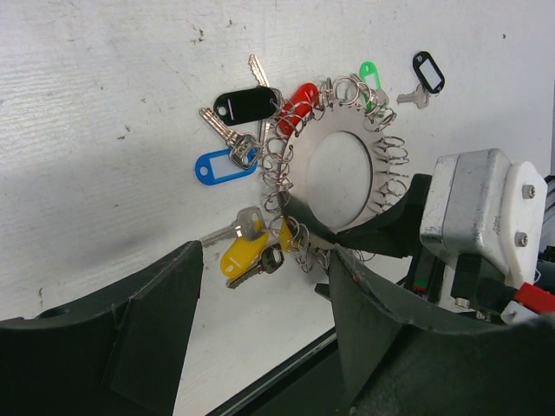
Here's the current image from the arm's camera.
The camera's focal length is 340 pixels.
The answer for where the black tag at pixel x=245, y=106 is vertically in the image relative to the silver key at pixel x=244, y=227 is up.
Relative to the black tag at pixel x=245, y=106, the gripper is on the right.
Relative to the silver key at pixel x=244, y=227, the gripper is on the right.
